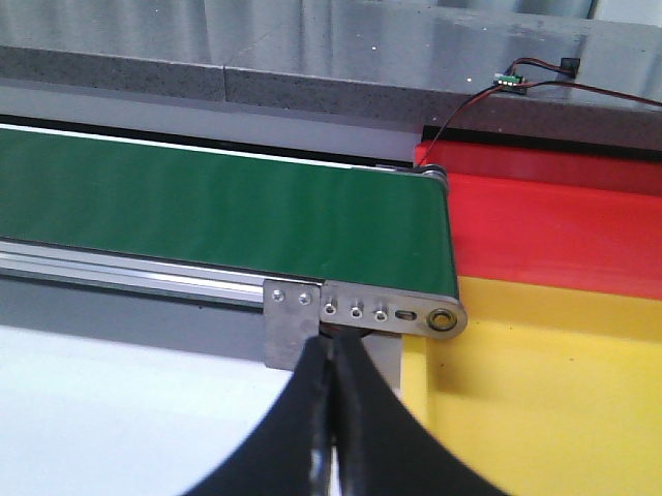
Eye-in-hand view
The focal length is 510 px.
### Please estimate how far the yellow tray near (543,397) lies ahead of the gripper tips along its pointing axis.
6.3in

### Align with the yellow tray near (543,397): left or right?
right

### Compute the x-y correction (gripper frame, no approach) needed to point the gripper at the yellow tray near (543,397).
right: 5.0in, down: 5.1in

